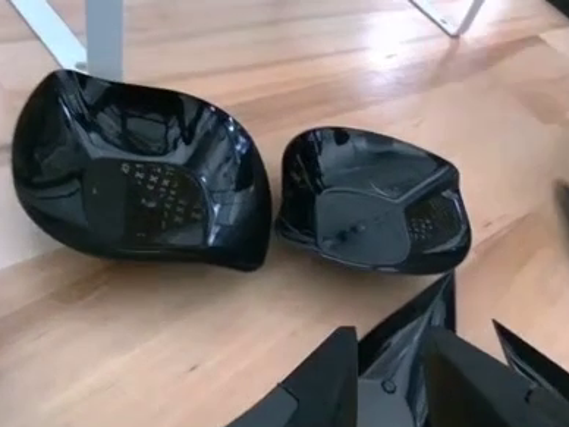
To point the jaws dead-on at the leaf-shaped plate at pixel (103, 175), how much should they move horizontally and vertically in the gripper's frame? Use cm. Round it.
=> Left 10 cm / up 3 cm.
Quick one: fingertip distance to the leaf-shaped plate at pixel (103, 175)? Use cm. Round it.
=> 13 cm.
